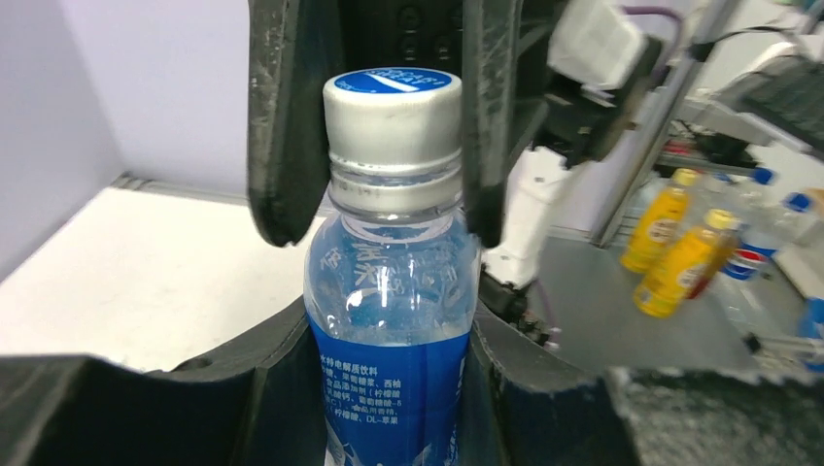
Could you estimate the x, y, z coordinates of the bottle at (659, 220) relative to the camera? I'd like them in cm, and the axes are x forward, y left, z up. (75.2, -45.0, 3.1)
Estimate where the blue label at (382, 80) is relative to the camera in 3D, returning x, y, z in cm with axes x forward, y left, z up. (8.5, 0.5, 3.2)
